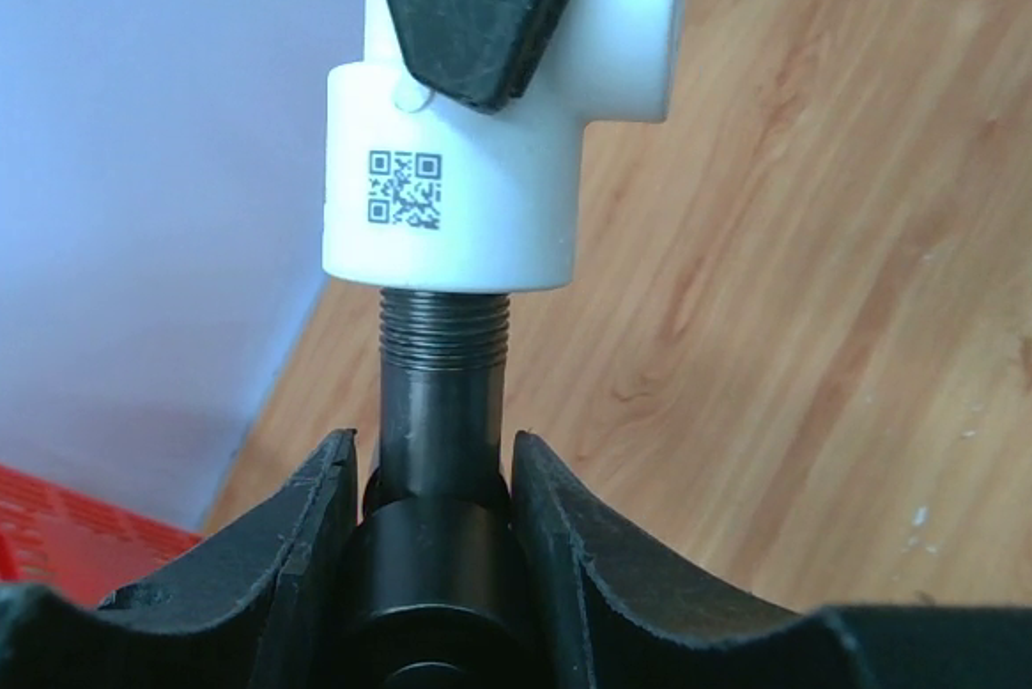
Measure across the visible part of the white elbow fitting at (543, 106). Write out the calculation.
True size ≈ 4.5 cm
Edge pixels: (327, 100), (667, 111)
Apparent size = √((667 - 327)² + (111 - 100)²) = 340 px
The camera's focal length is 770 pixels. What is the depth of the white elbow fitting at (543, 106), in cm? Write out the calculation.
Depth = focal length × true size / apparent size = 770 × 4.5 / 340 = 10.2 cm
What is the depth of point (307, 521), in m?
0.09
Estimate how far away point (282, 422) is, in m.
0.65
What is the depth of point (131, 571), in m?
0.46
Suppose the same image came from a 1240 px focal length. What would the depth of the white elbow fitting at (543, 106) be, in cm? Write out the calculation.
Depth = focal length × true size / apparent size = 1240 × 4.5 / 340 = 16.4 cm
